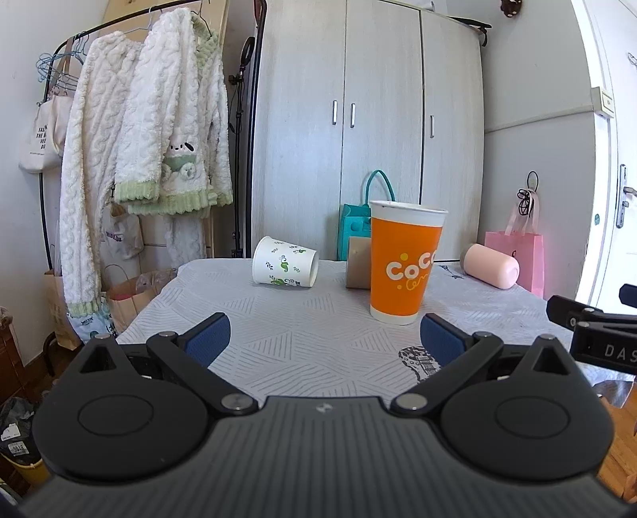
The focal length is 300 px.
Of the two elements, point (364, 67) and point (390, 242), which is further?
point (364, 67)

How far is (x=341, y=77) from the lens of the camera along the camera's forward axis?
103.5 centimetres

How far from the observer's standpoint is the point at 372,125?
1098 millimetres

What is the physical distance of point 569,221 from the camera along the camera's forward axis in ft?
2.390

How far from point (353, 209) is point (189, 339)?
99.8cm

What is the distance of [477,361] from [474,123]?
141.5cm

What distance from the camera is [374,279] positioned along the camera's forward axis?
0.333 meters

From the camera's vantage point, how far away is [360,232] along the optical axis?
97.6 cm

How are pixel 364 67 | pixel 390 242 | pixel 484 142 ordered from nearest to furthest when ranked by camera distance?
1. pixel 390 242
2. pixel 364 67
3. pixel 484 142

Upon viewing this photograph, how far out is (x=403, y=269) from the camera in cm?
30.7

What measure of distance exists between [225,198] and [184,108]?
0.377m

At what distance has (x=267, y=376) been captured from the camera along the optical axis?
0.728ft

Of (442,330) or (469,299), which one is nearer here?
(442,330)

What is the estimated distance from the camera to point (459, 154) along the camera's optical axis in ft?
3.895

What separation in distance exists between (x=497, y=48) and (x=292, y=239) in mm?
1329

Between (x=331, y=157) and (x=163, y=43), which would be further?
(x=331, y=157)

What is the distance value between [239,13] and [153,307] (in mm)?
1463

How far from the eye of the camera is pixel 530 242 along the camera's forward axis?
84.3 cm

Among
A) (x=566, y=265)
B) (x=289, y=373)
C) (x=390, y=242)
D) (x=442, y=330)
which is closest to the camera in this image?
(x=442, y=330)

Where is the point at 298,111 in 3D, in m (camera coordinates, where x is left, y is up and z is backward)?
(0.089, 0.506, -1.040)

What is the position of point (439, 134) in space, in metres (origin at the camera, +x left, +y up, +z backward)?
(-0.510, 0.483, -1.152)

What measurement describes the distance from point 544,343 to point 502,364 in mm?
17

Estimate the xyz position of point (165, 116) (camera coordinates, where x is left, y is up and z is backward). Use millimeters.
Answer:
(392, 323, -617)
